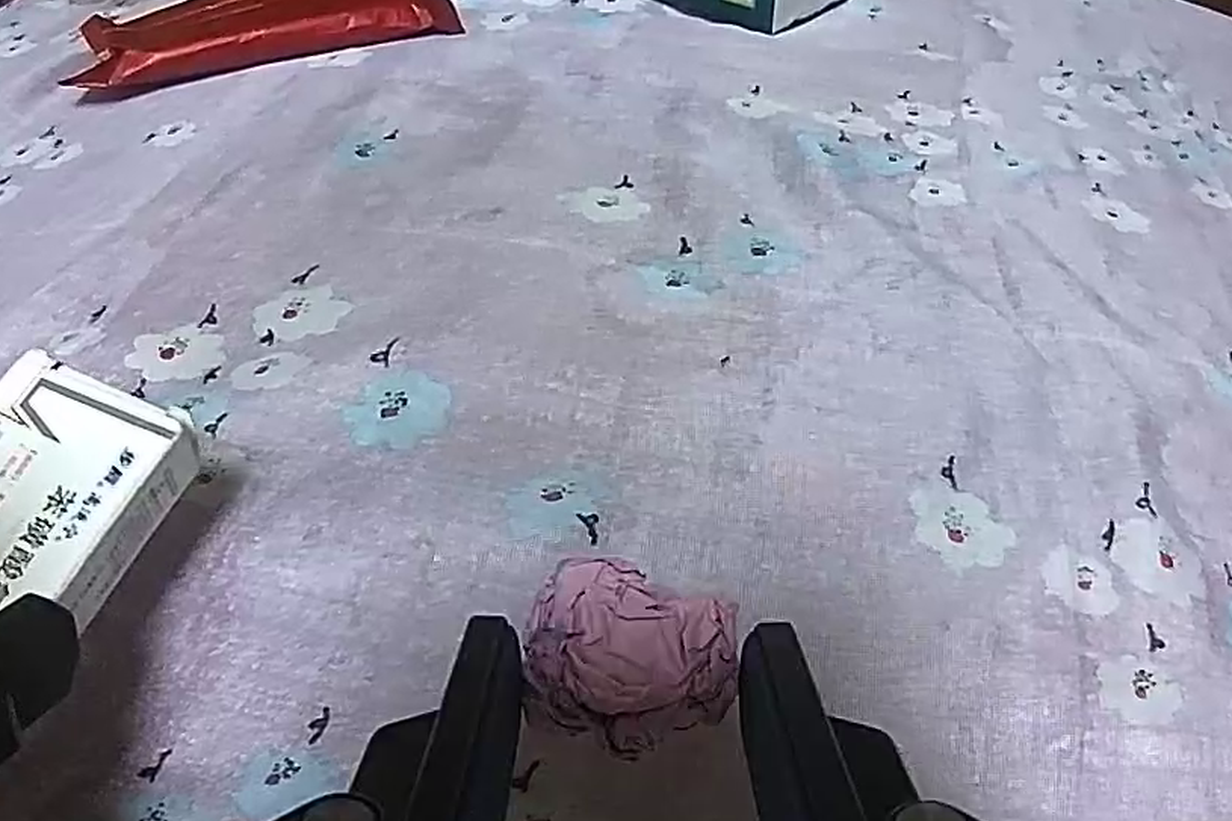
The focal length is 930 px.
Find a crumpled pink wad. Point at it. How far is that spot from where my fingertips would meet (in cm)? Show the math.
Where the fingertips would meet: at (629, 662), depth ~ 12.9 cm
Crumpled pink wad: at (629, 646), depth ~ 11.5 cm
Forward = object depth - fingertip depth = 11.5 - 12.9 = -1.4 cm
Right of the fingertips ~ 0.0 cm
Down from the fingertips ~ -0.6 cm
Straight-line distance = sqrt(forward**2 + right**2 + down**2) = sqrt((-1.4)**2 + 0.0**2 + (-0.6)**2) = 1.5 cm
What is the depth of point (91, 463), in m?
0.15
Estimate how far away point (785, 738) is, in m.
0.09
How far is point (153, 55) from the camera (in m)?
0.33
